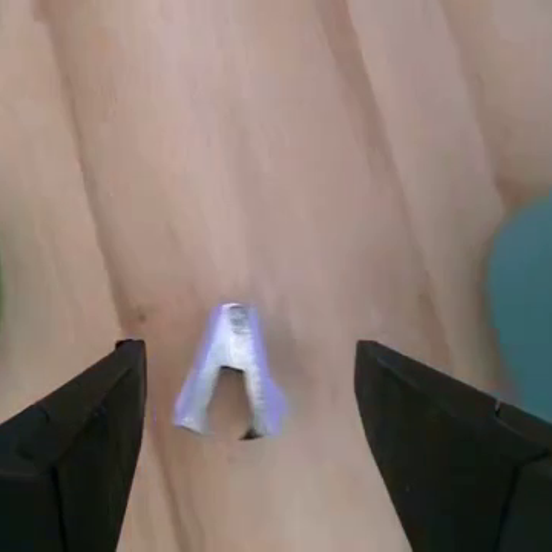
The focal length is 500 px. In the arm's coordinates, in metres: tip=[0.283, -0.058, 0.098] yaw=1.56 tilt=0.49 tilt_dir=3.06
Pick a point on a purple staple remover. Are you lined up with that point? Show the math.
Purple staple remover: pixel (230, 350)
Going straight down, the gripper lands at: (227, 359)
Offset right in the image ~ 0.002 m
Offset up in the image ~ 0.004 m
Image right, in the arm's axes = (cos(yaw), sin(yaw)) = (cos(1.56), sin(1.56)) = (0.011, 1.000)
Image up, in the arm's axes = (-sin(yaw), cos(yaw)) = (-1.000, 0.011)
Move = offset right * image right + offset up * image up = 0.002 * (0.011, 1.000) + 0.004 * (-1.000, 0.011) = (-0.004, 0.002) m
New position = tip + move = (0.283, -0.058) + (-0.004, 0.002) = (0.279, -0.056) m
Length of the move = sqrt((-0.004)**2 + 0.002**2) = 0.004 m
Lined up (within 0.02 m)? 0.004 < 0.02, so yes
